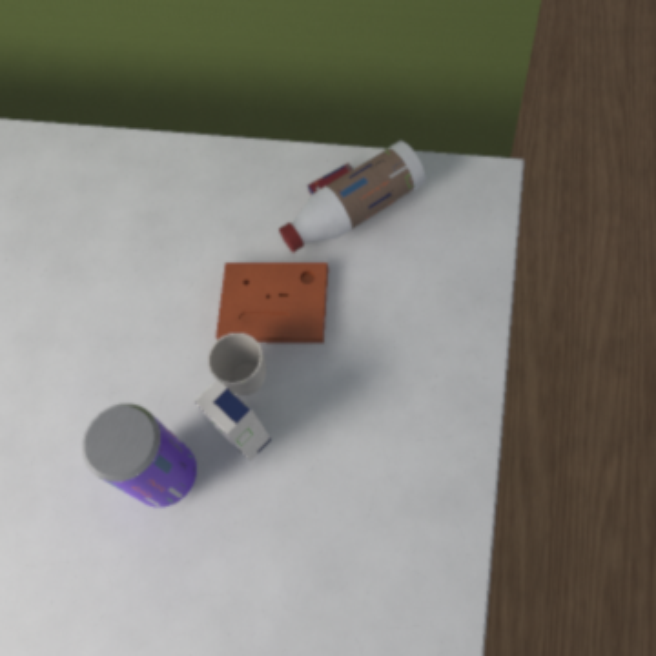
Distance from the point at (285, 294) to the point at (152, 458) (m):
0.241
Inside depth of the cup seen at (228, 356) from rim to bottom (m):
0.056
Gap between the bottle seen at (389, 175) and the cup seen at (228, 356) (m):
0.116
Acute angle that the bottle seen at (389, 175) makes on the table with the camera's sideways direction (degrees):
33
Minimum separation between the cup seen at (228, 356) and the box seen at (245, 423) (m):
0.008
